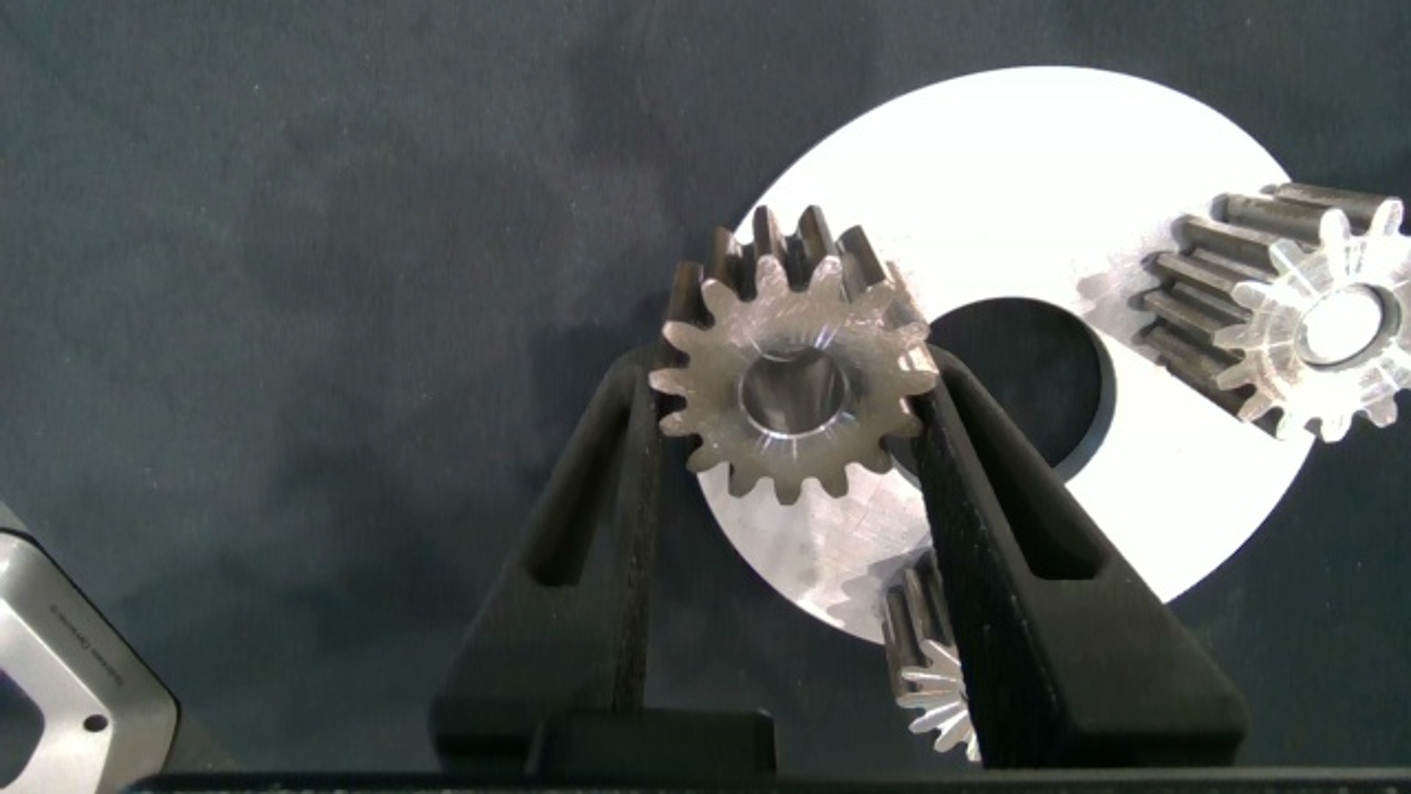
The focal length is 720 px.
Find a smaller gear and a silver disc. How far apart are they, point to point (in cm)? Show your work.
Smaller gear: at (796, 402), depth ≈ 11.1 cm
Silver disc: at (1103, 199), depth ≈ 13.7 cm
Difference across the image ≈ 7.4 cm
Depth difference = 13.7 - 11.1 = 2.6 cm
Total distance = √(difference across the image² + depth difference²) = √(7.4² + 2.6²) = 7.8 cm
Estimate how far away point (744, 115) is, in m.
0.145
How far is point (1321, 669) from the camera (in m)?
0.183
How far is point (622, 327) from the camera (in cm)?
16.4
